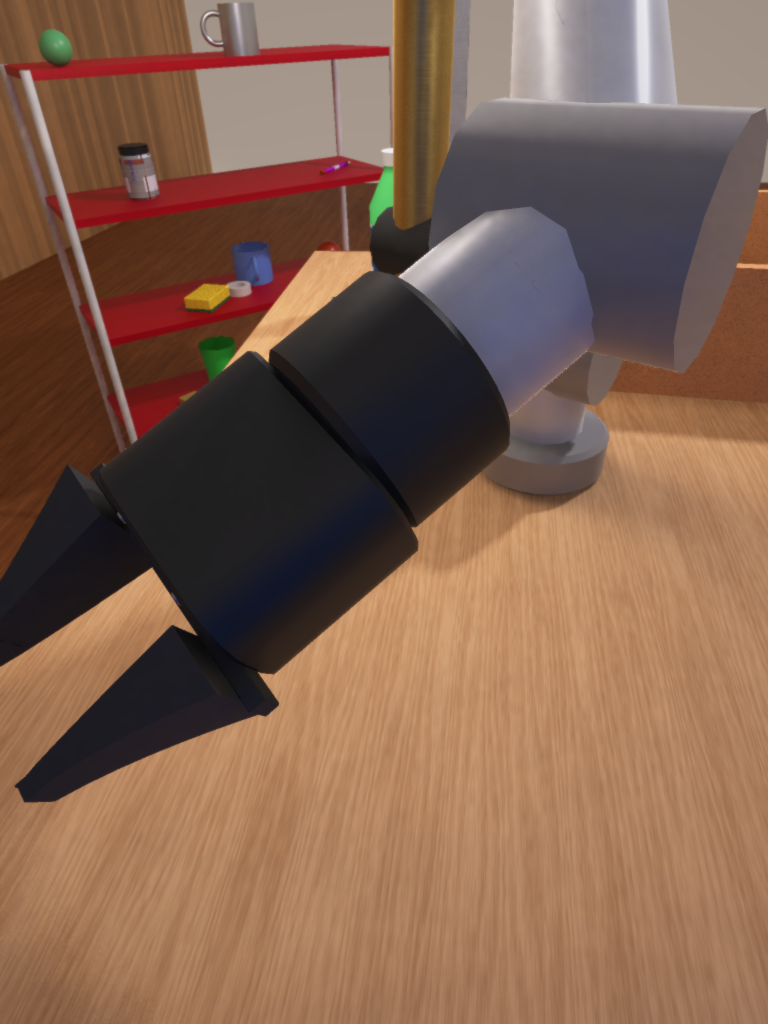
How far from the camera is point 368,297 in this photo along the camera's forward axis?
0.19 metres

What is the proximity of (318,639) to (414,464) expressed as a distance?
23.2 cm

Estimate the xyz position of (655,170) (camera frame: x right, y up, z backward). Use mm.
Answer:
(75, 94, -184)

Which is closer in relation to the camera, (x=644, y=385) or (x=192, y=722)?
(x=192, y=722)

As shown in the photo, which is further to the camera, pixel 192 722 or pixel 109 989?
pixel 109 989

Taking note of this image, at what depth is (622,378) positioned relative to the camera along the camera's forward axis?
63.0 cm

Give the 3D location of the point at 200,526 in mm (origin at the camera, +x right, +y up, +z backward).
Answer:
(-52, -4, -189)

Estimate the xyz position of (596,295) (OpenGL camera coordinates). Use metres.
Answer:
(0.064, 0.065, -0.201)

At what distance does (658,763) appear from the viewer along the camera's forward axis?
0.33 metres

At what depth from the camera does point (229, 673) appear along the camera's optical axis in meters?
0.19

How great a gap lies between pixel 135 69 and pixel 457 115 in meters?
1.80

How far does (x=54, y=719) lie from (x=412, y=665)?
196mm

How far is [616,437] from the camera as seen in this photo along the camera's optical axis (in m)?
0.57

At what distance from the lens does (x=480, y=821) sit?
1.006 ft

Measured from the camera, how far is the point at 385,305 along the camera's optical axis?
7.49 inches

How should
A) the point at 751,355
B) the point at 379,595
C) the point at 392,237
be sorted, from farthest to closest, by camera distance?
the point at 751,355 → the point at 392,237 → the point at 379,595

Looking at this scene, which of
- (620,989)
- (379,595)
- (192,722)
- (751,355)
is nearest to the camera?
(192,722)

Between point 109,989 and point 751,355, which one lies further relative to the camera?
point 751,355

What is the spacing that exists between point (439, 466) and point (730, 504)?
1.252 ft

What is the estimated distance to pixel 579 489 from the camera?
50.6cm

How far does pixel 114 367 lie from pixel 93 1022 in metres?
1.32

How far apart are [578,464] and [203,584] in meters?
0.37

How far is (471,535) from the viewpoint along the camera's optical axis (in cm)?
47.2
